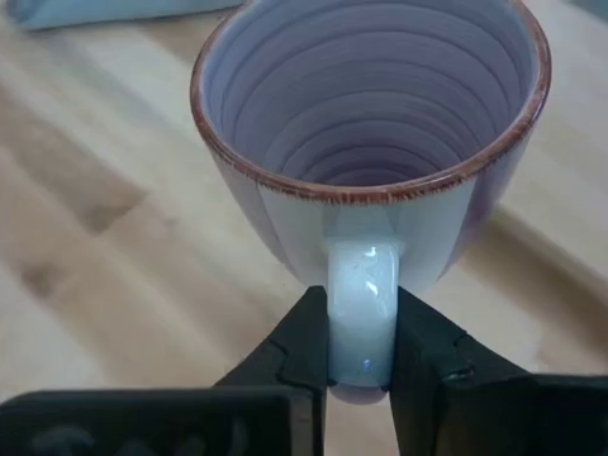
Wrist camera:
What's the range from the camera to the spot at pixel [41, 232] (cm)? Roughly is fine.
It's roughly 24 centimeters from the lens.
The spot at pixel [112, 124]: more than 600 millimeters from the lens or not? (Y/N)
N
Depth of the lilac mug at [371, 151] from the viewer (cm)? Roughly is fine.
Looks like 16 centimeters.
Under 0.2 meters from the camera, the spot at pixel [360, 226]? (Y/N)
Y
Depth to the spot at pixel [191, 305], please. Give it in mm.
Looks like 225 millimeters.
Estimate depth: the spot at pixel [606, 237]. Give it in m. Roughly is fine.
Close to 0.21 meters.
